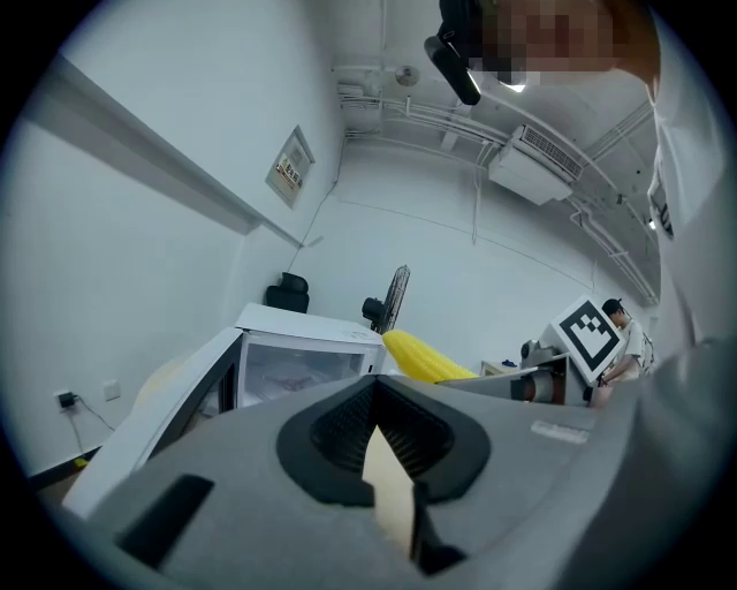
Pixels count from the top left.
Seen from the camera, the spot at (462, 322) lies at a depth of 1.7m.
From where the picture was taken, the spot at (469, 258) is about 1.8m away.
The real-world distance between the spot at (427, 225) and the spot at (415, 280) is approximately 0.6m.
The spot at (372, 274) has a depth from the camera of 1.8m.
